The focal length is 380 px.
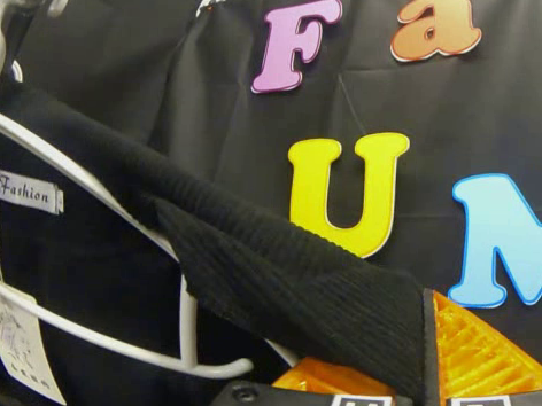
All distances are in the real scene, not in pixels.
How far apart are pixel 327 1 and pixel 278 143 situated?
1.636 feet

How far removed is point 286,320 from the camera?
0.119 meters

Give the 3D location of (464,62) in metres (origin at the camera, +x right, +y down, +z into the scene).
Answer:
(0.402, -0.343, 0.651)

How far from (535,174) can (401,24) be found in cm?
55.5

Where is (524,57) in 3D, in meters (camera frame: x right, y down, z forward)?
(0.510, -0.340, 0.569)

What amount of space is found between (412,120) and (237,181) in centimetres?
43.7

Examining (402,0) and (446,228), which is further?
(402,0)

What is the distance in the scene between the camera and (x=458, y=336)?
0.348 ft

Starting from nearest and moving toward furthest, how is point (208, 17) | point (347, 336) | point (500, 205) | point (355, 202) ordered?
point (347, 336) → point (500, 205) → point (355, 202) → point (208, 17)

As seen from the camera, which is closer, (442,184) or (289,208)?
(442,184)

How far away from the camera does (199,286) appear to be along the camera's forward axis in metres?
0.134

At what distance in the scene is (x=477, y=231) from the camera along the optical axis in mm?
562

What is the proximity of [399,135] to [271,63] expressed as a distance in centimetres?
45.4

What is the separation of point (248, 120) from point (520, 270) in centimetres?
73.3

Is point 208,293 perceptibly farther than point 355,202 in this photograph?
No

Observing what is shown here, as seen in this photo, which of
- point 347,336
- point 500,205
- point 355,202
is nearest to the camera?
point 347,336

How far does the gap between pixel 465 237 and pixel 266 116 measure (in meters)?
0.575

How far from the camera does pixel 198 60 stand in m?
1.094

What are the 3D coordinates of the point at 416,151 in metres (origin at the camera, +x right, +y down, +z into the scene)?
(0.281, -0.111, 0.666)

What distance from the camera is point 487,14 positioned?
64.7 cm

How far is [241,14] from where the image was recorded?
107.6cm

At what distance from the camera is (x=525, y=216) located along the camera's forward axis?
51.2cm

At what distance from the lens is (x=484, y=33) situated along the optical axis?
63.9 cm
